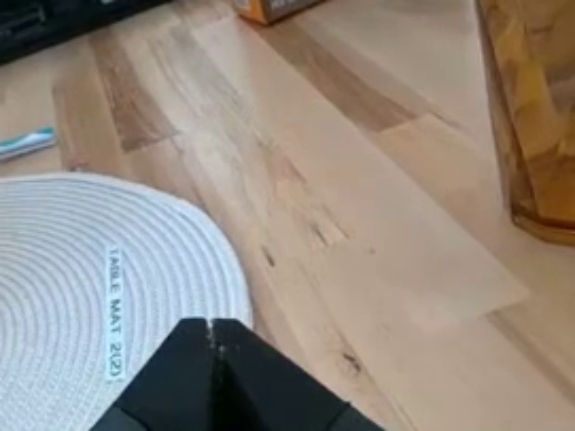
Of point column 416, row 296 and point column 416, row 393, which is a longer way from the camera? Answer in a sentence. It would be point column 416, row 296.
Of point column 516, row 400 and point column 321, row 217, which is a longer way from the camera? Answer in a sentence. It would be point column 321, row 217.
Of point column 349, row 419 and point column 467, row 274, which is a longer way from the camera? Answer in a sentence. It would be point column 467, row 274.
